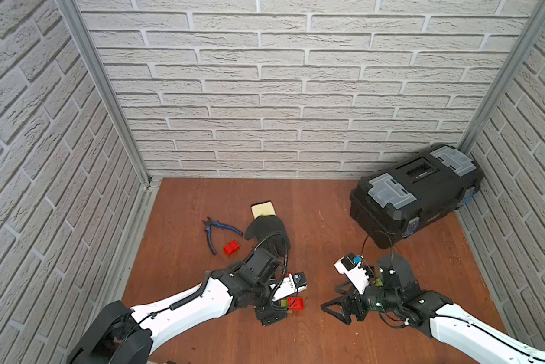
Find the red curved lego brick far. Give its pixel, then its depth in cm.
(232, 247), 101.4 cm
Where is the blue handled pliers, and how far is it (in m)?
(209, 224), 1.075 m
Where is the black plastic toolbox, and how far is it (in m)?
(392, 203), 0.925 m
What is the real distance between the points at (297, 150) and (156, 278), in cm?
65.6
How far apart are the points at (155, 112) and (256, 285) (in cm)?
70.3
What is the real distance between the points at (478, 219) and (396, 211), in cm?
38.0
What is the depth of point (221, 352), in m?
0.832
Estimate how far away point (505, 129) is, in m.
0.946
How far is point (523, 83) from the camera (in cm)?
88.0
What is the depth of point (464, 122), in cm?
108.3
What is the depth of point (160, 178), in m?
1.251
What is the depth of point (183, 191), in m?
1.199
